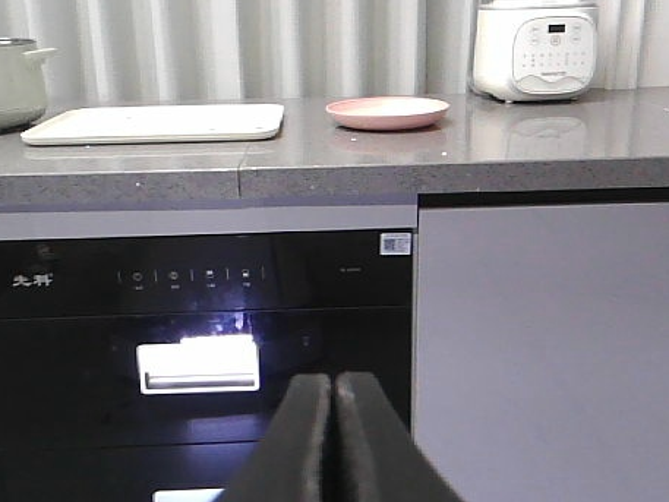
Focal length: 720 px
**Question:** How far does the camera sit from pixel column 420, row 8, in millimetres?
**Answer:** 1460

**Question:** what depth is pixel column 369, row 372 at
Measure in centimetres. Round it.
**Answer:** 102

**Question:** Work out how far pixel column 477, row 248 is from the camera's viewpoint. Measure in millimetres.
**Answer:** 950

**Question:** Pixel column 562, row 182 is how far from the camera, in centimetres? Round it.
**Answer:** 91

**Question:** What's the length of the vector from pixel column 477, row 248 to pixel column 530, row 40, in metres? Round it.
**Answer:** 0.50

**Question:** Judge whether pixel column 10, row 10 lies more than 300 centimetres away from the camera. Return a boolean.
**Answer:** False

